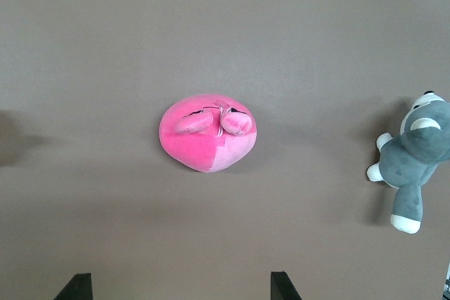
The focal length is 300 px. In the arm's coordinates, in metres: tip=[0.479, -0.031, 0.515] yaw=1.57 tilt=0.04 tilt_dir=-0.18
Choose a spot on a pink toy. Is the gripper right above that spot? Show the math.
Pink toy: at (208, 130)
Where the gripper would land: (195, 164)
Gap right in the picture ≈ 0.023 m
Gap up in the picture ≈ 0.066 m
Picture right, in the arm's axes = (cos(yaw), sin(yaw)) = (cos(1.57), sin(1.57)) = (0.001, 1.000)
Picture up, in the arm's axes = (-sin(yaw), cos(yaw)) = (-1.000, 0.001)
Move = gap right · picture right + gap up · picture up = 0.023 · (0.001, 1.000) + 0.066 · (-1.000, 0.001) = (-0.066, 0.023) m
Goal = tip + move = (0.479, -0.031) + (-0.066, 0.023) = (0.413, -0.008) m
Length of the move = √((-0.066)² + 0.023²) = 0.070 m
Lined up (within 0.02 m)? 0.070 ≥ 0.02, so no
